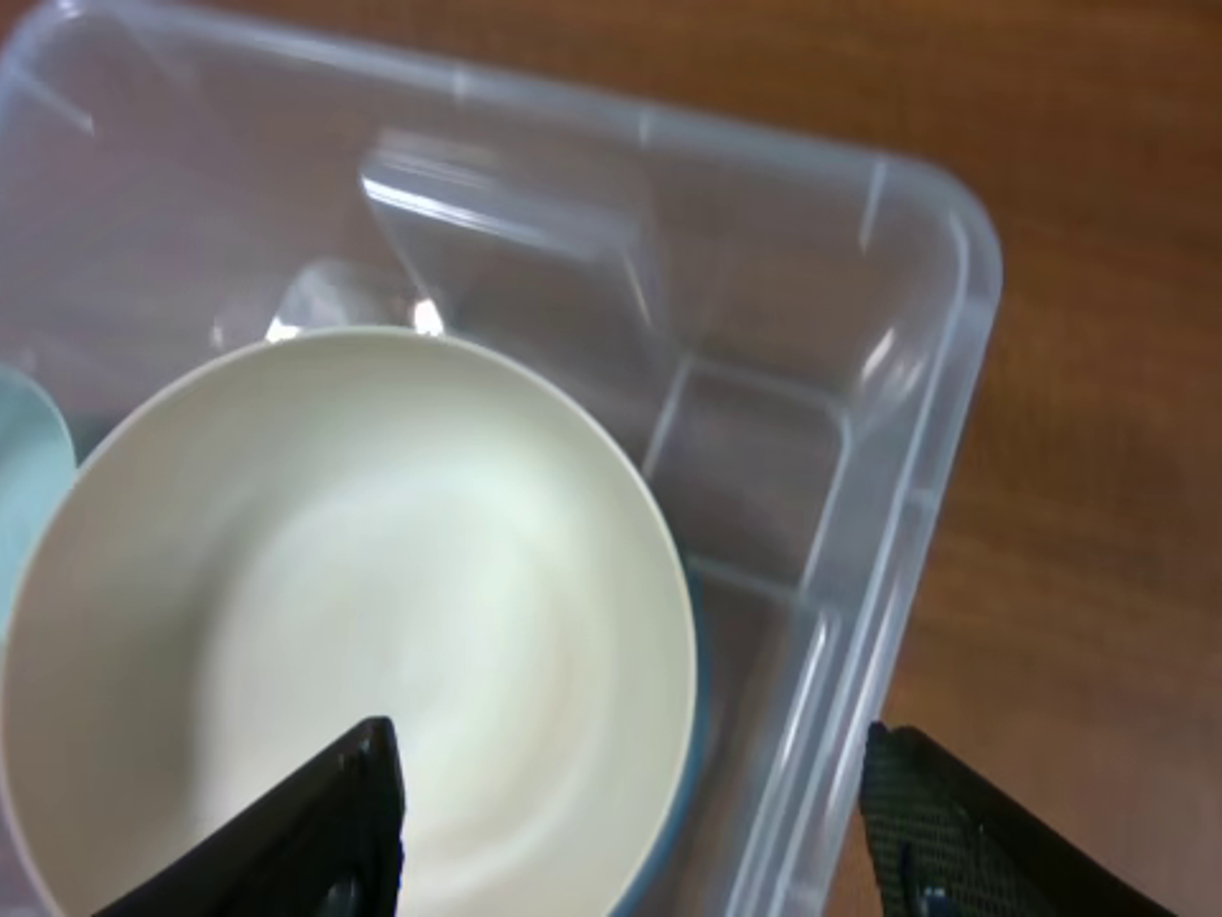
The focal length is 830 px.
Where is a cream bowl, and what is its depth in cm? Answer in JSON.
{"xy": [352, 543], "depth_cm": 29.3}
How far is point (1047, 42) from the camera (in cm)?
34.0
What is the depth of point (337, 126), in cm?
24.4
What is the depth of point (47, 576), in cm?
24.2
